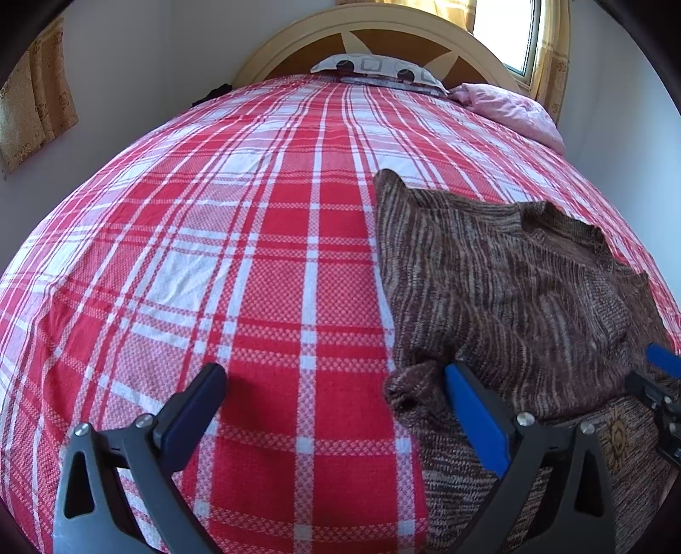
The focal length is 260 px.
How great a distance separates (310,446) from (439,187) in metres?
0.24

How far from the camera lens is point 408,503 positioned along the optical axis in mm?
75

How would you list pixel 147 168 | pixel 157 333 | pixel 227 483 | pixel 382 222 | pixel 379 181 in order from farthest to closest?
pixel 147 168
pixel 379 181
pixel 382 222
pixel 157 333
pixel 227 483

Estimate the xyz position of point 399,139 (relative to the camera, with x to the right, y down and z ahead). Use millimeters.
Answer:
(93, -211, 314)

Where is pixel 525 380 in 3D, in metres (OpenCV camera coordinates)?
(0.096, 0.045, 0.098)

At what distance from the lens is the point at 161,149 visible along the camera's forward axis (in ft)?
0.95

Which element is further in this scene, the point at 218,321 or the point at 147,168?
the point at 147,168

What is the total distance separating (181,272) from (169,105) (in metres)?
1.85

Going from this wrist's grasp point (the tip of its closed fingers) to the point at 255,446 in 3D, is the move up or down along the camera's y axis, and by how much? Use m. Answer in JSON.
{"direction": "down", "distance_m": 0.029}

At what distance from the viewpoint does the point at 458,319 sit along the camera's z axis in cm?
10.4

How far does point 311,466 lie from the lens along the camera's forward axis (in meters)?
0.09

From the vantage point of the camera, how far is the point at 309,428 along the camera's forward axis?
9.6cm

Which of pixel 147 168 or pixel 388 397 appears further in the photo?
pixel 147 168

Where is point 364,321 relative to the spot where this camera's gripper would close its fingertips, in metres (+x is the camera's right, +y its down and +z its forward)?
(0.016, -0.018, 0.001)

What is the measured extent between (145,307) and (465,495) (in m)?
0.19

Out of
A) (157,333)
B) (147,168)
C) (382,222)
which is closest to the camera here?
(157,333)

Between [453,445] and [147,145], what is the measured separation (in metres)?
0.55

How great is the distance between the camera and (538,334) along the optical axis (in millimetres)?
116

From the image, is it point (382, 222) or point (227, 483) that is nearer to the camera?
point (227, 483)

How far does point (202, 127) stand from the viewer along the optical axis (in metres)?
0.36

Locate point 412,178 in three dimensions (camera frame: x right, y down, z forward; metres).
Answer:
(0.078, -0.109, 0.230)

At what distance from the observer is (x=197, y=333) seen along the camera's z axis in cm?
12.0

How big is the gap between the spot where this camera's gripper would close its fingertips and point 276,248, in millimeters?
78

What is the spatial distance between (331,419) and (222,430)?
0.05 metres

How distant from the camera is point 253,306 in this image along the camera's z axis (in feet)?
0.44

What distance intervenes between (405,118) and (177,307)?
0.56 metres

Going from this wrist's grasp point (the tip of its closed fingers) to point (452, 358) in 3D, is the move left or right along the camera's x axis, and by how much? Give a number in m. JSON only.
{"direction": "right", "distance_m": 0.050}
